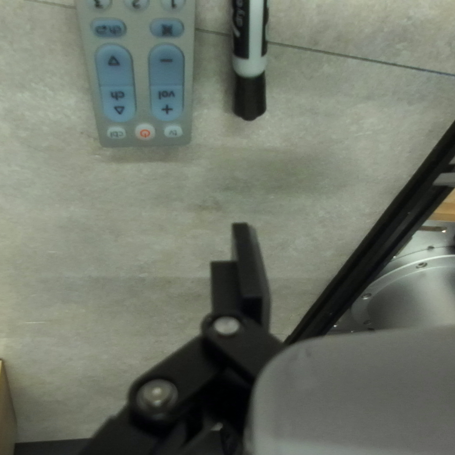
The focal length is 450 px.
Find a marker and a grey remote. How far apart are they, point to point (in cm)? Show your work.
Marker: at (250, 50), depth ≈ 20.4 cm
Grey remote: at (142, 85), depth ≈ 20.6 cm
Gap across the image ≈ 5.1 cm
Depth gap = 20.6 - 20.4 = 0.2 cm
Total distance = √(gap across the image² + depth gap²) = √(5.1² + 0.2²) = 5.1 cm
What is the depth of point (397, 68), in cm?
24.1
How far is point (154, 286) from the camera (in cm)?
37.4
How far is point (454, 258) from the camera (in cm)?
40.4
